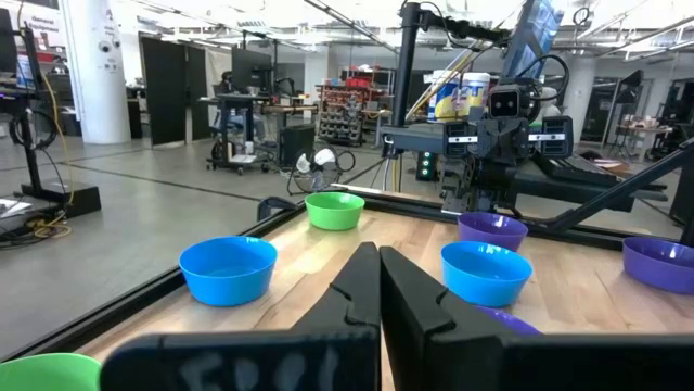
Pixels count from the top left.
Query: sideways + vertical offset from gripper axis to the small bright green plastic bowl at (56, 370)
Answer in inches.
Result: left 9.0 inches and down 6.1 inches
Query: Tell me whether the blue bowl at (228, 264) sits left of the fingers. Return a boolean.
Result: true
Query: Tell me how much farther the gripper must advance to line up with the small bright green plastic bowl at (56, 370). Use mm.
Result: 103 millimeters
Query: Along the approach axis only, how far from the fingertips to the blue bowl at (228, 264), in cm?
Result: 26.2 centimeters
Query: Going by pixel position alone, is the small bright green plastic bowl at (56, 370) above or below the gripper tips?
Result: below
